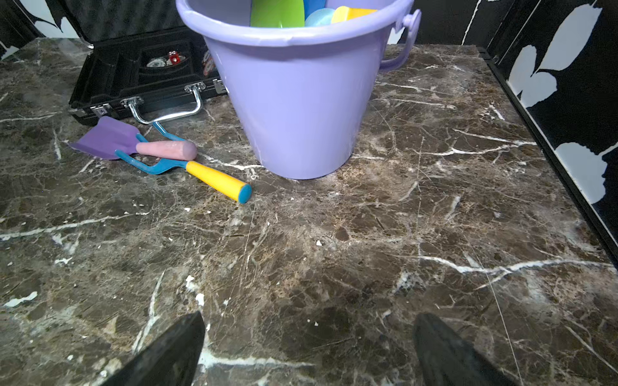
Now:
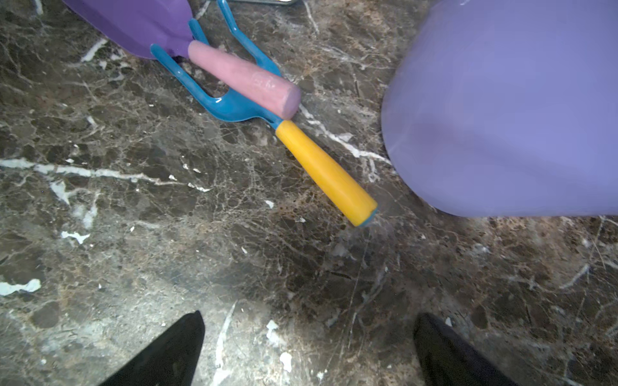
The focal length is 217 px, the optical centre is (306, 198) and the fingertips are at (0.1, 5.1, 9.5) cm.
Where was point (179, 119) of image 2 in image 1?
[132, 183]
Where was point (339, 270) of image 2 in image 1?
[235, 233]
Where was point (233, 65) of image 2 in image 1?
[157, 144]
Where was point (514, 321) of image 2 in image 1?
[369, 230]
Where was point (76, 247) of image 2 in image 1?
[63, 266]
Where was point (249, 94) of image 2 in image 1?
[166, 154]
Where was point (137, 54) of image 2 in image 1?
[108, 158]
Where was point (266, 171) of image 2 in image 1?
[185, 193]
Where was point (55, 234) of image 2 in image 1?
[50, 263]
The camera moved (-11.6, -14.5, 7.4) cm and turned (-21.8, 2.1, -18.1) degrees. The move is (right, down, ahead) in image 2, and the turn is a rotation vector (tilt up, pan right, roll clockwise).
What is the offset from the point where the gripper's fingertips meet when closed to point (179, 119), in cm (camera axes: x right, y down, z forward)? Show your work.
In image 1: (132, 183)
Lens distortion: small
With the camera's turn undone = (132, 183) rotated by (21.8, -2.1, 18.1) degrees = (118, 23)
Disparity in y = 23 - 119 = -96 px
Pixels from centre = 23 - 198 = -175 px
Depth = (focal length · move down - pixels from centre · move ahead) / disparity = (217 · (-14.5) - (-175) · 7.4) / (-96) = (-3146.5 - (-1295)) / (-96) = -1851.5 / (-96) = 19.3 cm
Right of the camera ≈ -11.3 cm
Down from the camera ≈ -6.6 cm
Offset = (right, down, depth) - fingertips = (-11.3, -6.6, 19.3) - (0.1, 5.1, 9.5) = (-11.4, -11.7, 9.8) cm
Between the fingers? no
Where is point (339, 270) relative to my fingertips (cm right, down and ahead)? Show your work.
In image 1: (235, 233)
Lens distortion: small
With the camera's turn undone = (235, 233) rotated by (21.8, -2.1, 18.1) degrees = (229, 124)
Disparity in y = 124 - 270 = -146 px
Pixels from centre = 124 - 198 = -74 px
Depth = (focal length · move down - pixels from centre · move ahead) / disparity = (217 · (-14.5) - (-74) · 7.4) / (-146) = (-3146.5 - (-547.6)) / (-146) = -2598.9 / (-146) = 17.8 cm
Right of the camera ≈ 2.8 cm
Down from the camera ≈ 5.5 cm
Offset = (right, down, depth) - fingertips = (2.8, 5.5, 17.8) - (0.1, 5.1, 9.5) = (2.7, 0.4, 8.3) cm
Between the fingers? no
